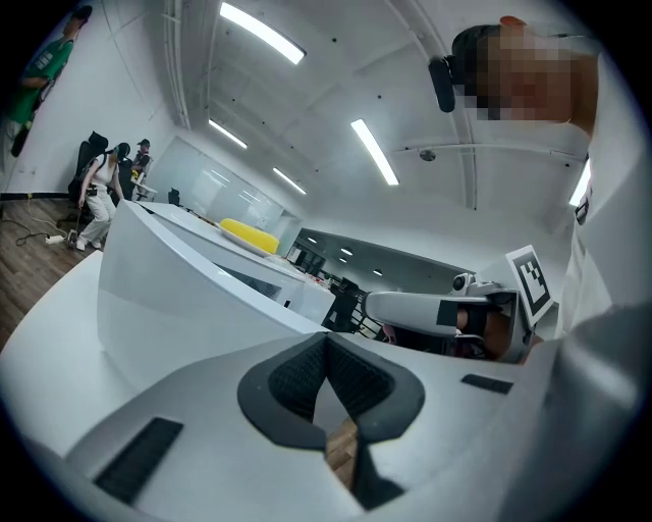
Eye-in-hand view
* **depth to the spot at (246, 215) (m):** 4.681
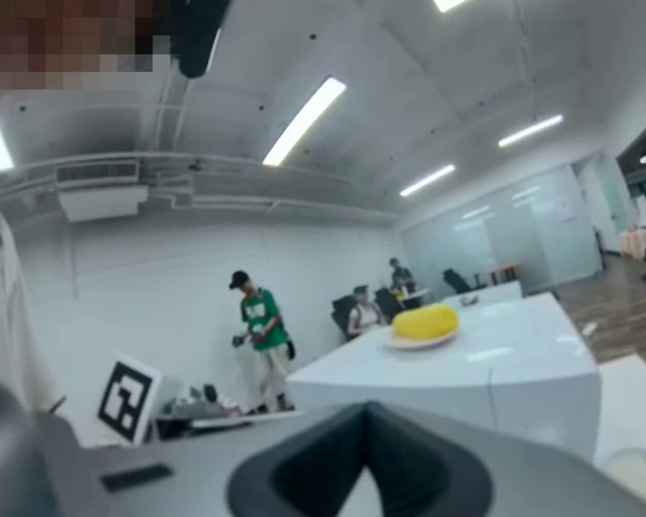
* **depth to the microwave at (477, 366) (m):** 0.176
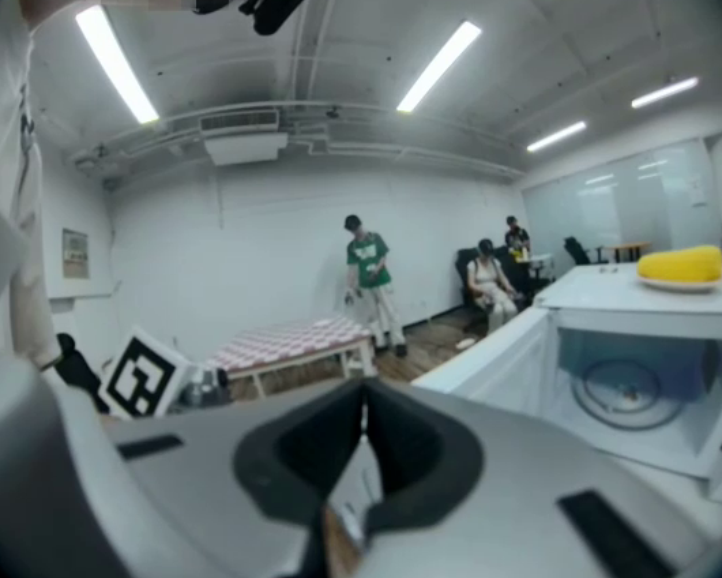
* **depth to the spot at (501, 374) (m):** 0.207
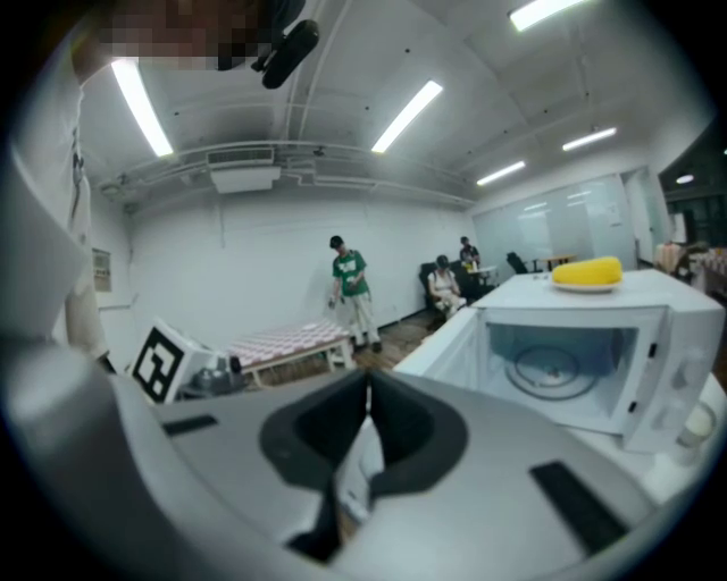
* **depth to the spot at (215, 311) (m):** 2.108
